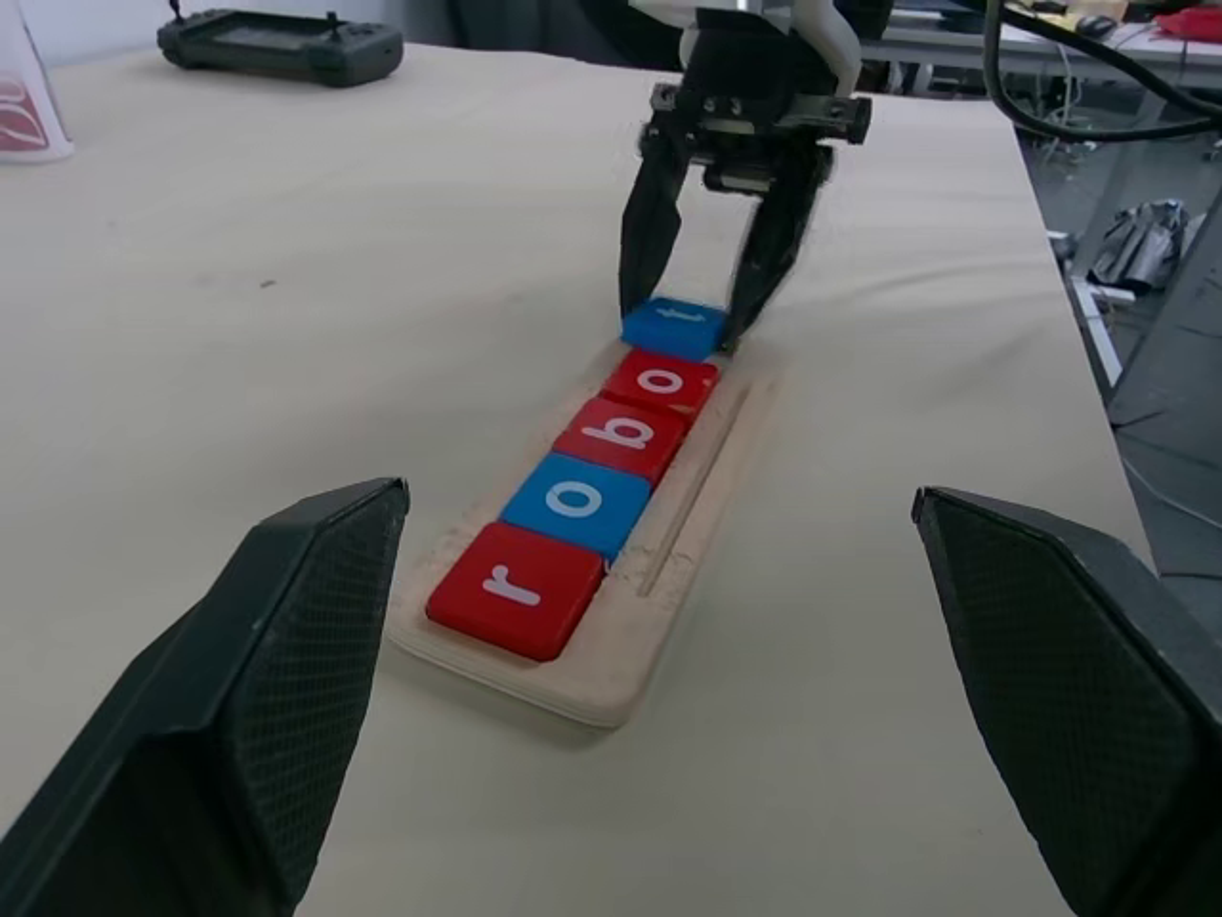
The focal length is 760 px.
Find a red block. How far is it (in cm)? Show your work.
Position in the image: (520, 587)
Opposite edges: (454, 564), (581, 612)
Size in pixels = sqrt((581 - 454)^2 + (612 - 564)^2) = 136 px
Actual size: about 3.5 cm
Distance from the camera = focal length * actual size / size in pixels = 760 * 3.5 / 136 = 19.6 cm
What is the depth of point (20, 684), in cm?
17.4
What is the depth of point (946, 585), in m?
0.095
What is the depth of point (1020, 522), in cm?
8.1
